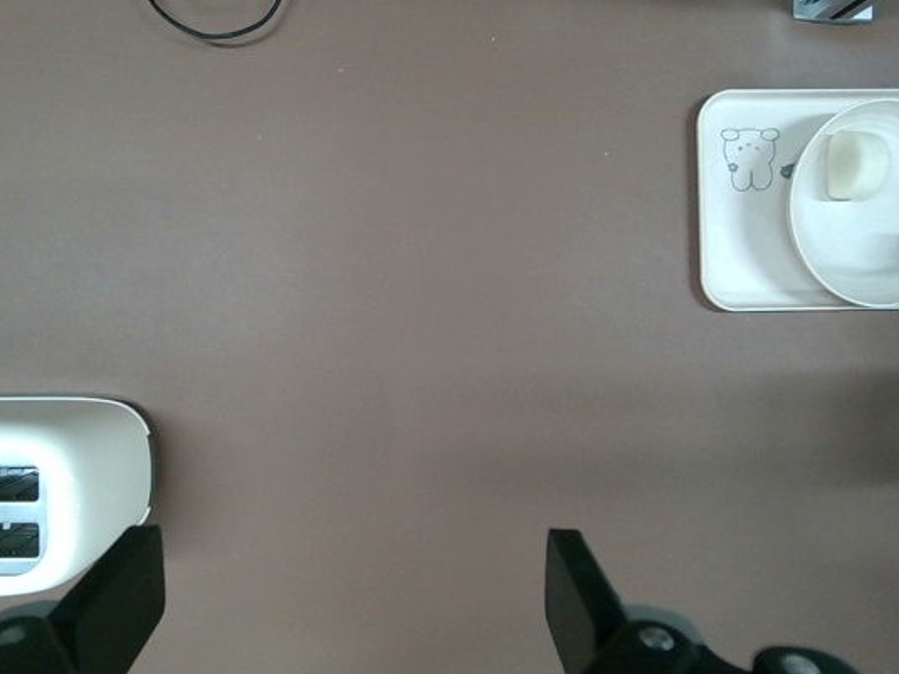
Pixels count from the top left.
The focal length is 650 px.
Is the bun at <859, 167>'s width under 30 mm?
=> Nope.
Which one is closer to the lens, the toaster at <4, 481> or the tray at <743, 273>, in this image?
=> The toaster.
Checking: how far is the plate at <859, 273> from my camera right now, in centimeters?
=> 65.8 cm.
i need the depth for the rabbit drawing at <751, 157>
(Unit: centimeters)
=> 65.9 cm.
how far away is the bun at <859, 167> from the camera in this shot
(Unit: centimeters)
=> 64.0 cm.
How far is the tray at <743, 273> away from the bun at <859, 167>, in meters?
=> 0.150 m.
